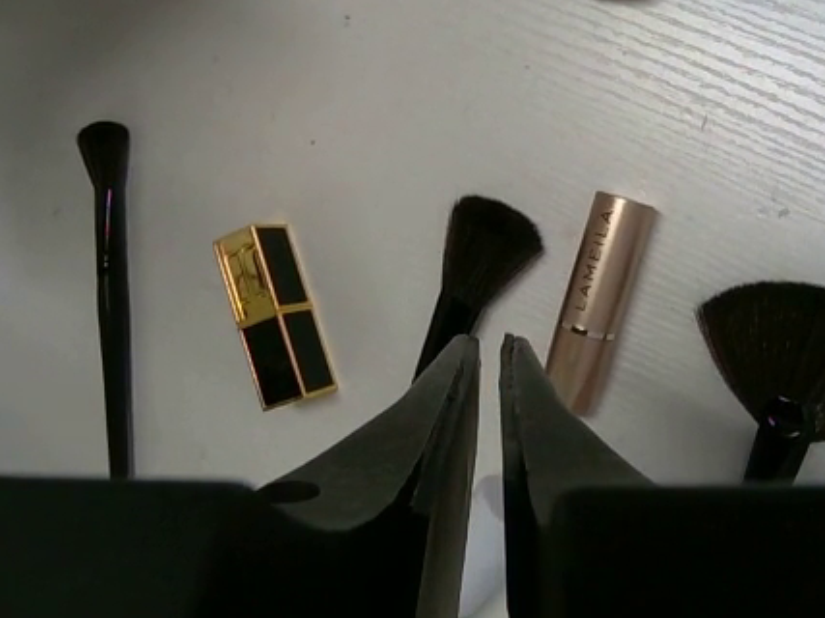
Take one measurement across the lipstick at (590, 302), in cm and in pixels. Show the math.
Physical size ≈ 2.1 cm
Opposite edges: (566, 295), (624, 312)
Size in pixels = √((624 − 566)² + (312 − 295)²) = 60 px
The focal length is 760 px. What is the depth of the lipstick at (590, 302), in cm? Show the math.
Depth = focal length × physical size ÷ size in pixels = 760 × 2.1 ÷ 60 = 26.6 cm
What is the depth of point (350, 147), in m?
0.311
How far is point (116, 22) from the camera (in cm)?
35.4
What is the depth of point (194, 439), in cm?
35.0
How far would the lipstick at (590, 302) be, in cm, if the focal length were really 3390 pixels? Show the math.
Depth = focal length × physical size ÷ size in pixels = 3390 × 2.1 ÷ 60 = 118.7 cm
